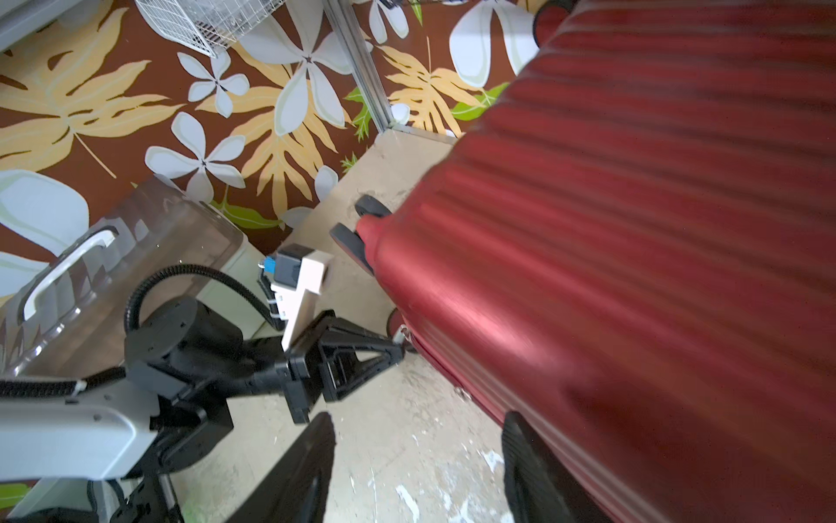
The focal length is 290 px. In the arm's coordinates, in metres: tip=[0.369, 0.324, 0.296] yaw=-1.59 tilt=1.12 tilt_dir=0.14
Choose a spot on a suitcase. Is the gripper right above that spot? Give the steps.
Suitcase: pixel (602, 266)
Spot straight below the gripper: (446, 444)
Offset right in the picture ≈ 0.082 m
Offset up in the picture ≈ 0.067 m
Picture right, in the arm's axes = (cos(yaw), sin(yaw)) = (cos(-1.59), sin(-1.59)) = (-0.019, -1.000)
Picture up, in the arm's axes = (-sin(yaw), cos(yaw)) = (1.000, -0.019)
Move = offset right × picture right + offset up × picture up = 0.082 × (-0.019, -1.000) + 0.067 × (1.000, -0.019) = (0.065, -0.083) m
Target = tip + move = (0.369, 0.324) + (0.065, -0.083) = (0.434, 0.241) m
Length of the move = √(0.065² + (-0.083)²) = 0.105 m
Lined up (within 0.02 m)? 0.105 ≥ 0.02, so no
